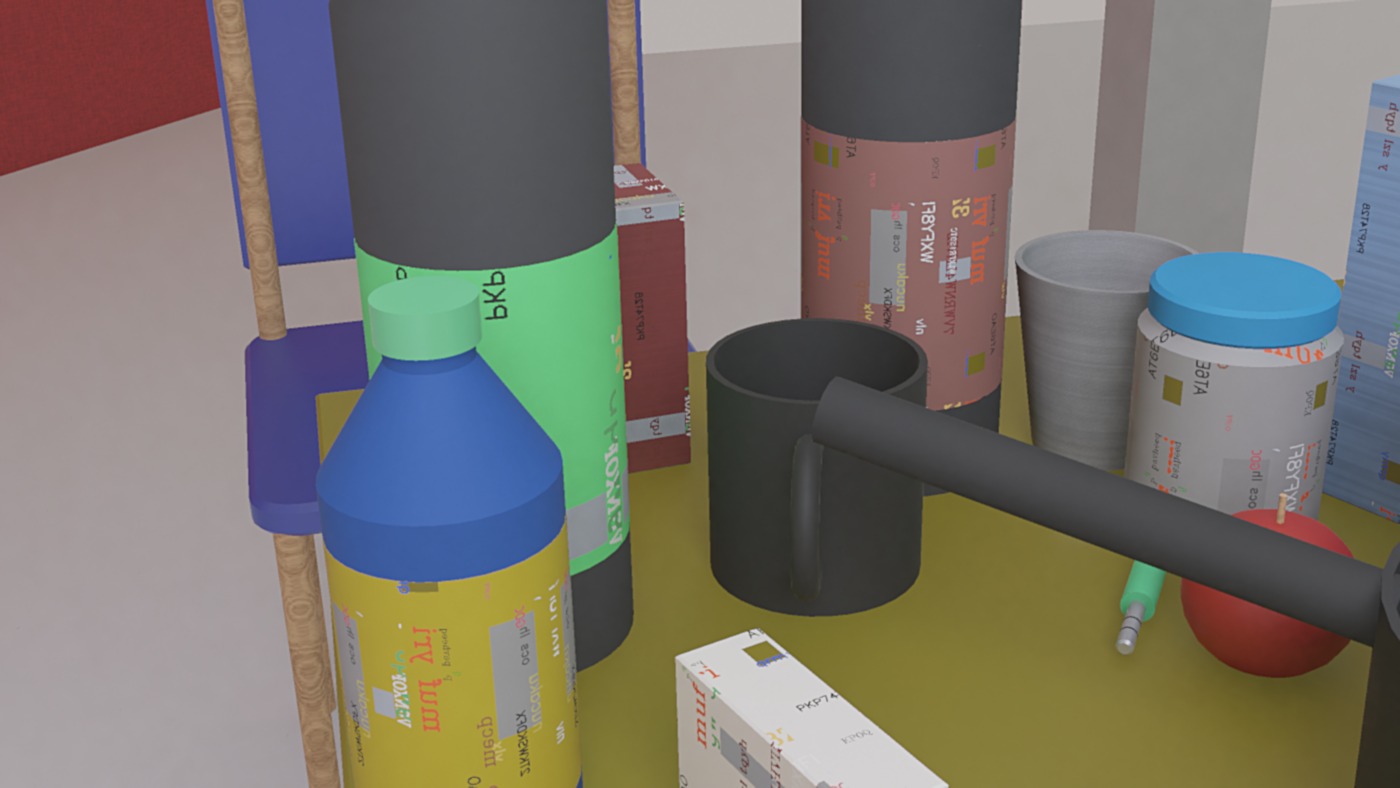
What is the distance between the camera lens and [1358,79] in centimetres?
449.5

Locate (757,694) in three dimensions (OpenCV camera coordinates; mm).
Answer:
(16, 83, 464)

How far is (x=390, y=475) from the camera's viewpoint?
1.479 feet

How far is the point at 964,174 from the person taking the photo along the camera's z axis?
26.02 inches

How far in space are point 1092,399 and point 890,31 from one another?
0.613 feet

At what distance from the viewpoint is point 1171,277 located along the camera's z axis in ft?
2.154

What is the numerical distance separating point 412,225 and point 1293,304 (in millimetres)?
328

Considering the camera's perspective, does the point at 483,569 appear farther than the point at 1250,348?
No

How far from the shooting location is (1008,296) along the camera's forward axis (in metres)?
3.072

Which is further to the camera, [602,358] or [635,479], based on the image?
[635,479]

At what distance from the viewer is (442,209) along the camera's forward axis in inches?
20.49

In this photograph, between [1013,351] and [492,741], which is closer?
[492,741]

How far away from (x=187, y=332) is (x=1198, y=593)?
2664 mm

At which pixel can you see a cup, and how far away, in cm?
[1085, 336], 70.2 cm

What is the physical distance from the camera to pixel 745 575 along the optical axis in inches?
24.97

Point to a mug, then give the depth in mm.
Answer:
(785,452), 603 mm

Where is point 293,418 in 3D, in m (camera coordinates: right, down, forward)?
(-0.373, 0.022, 1.543)

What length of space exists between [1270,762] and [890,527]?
156 millimetres

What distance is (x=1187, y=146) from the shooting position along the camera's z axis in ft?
7.609
